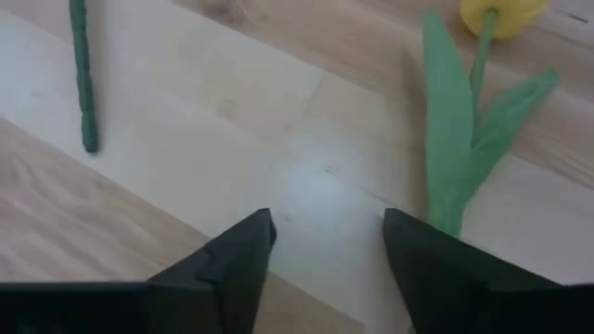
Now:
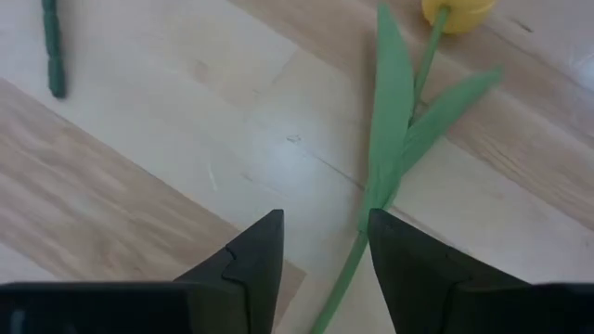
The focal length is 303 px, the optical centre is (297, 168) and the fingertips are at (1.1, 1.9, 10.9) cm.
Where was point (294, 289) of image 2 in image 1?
out of view
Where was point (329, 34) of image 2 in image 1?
[362, 57]
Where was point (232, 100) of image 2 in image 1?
[260, 135]
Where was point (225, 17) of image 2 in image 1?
[248, 50]
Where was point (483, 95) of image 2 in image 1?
[545, 98]
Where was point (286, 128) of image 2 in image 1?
[321, 159]
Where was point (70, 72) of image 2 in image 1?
[101, 125]
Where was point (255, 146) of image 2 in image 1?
[289, 181]
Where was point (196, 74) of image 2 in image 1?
[222, 112]
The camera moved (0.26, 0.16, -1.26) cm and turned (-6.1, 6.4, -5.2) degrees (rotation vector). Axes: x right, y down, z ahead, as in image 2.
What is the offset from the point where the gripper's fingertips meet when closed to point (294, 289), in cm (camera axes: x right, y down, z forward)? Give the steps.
In image 1: out of view, so can't triangulate
Depth by eye ≈ 11.6 cm
Right of the camera = (x - centre x) × depth / focal length = (294 - 297) × 11.6 / 303 = -0.1 cm
Down from the camera = (y - centre y) × depth / focal length = (289 - 168) × 11.6 / 303 = 4.6 cm
Offset = (right, down, depth) - fingertips = (-0.1, 4.6, 11.6) - (1.1, 1.9, 10.9) = (-1.2, 2.7, 0.7) cm
If I closed now, would that point be between the fingertips? no
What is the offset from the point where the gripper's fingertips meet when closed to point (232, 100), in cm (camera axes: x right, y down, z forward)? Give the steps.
In image 1: (260, 135)
Lens distortion: small
Corrected for the turn = (260, 135) rotated by (6.1, -6.4, 5.2) degrees = (229, 96)
Parallax in y = 96 - 100 = -4 px, too small to triangulate
Depth by eye ≈ 13.2 cm
Right of the camera = (x - centre x) × depth / focal length = (232 - 297) × 13.2 / 303 = -2.8 cm
Down from the camera = (y - centre y) × depth / focal length = (100 - 168) × 13.2 / 303 = -3.0 cm
Offset = (right, down, depth) - fingertips = (-2.8, -3.0, 13.2) - (1.1, 1.9, 10.9) = (-3.9, -4.9, 2.3) cm
If I closed now, would that point be between the fingertips? no
